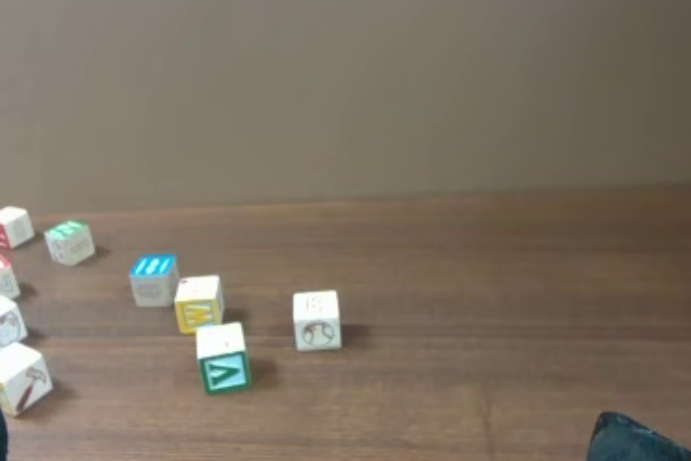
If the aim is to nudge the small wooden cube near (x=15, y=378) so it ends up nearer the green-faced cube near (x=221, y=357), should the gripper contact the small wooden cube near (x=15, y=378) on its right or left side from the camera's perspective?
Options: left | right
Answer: left
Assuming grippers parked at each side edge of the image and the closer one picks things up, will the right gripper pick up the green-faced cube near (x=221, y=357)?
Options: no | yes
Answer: no
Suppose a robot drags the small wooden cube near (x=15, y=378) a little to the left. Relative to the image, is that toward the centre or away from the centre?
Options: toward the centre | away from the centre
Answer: away from the centre
